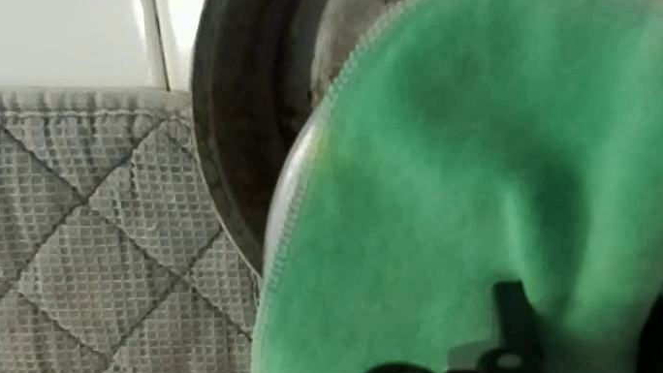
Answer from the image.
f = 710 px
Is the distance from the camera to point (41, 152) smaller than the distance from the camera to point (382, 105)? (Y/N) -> N
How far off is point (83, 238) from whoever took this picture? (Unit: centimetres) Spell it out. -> twenty-nine centimetres
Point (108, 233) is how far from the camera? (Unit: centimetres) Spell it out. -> twenty-nine centimetres
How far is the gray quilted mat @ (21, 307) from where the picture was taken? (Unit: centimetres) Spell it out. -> thirty centimetres
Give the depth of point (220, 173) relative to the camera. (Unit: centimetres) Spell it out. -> twenty-three centimetres
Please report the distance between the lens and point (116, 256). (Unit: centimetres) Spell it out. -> twenty-nine centimetres
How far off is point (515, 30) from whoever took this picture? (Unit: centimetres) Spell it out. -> fourteen centimetres
